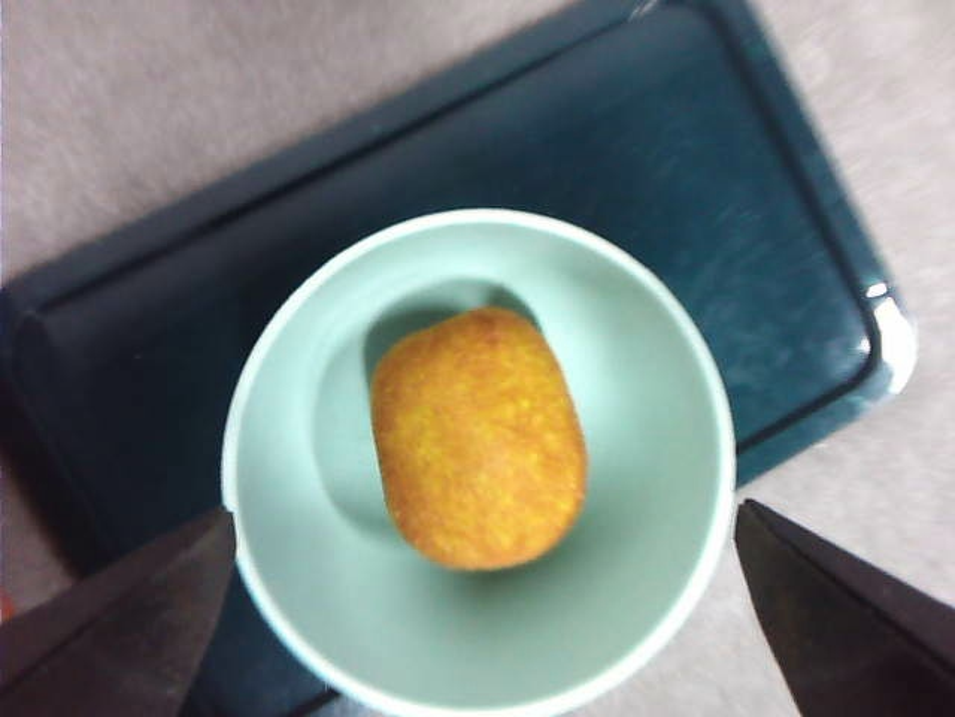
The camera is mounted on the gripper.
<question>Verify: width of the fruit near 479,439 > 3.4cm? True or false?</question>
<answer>true</answer>
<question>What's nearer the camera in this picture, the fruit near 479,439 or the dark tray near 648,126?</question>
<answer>fruit</answer>
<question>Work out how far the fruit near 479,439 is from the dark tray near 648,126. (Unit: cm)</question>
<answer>12.5</answer>
